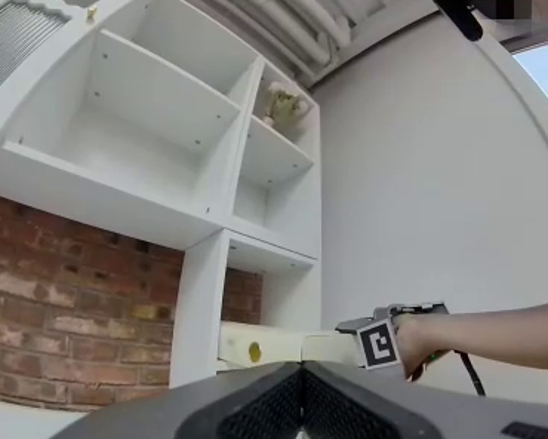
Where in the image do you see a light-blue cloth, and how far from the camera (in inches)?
I don't see a light-blue cloth.

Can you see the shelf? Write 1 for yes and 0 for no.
1

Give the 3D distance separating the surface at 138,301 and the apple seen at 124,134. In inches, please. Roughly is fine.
No apple in view, so I can't say.

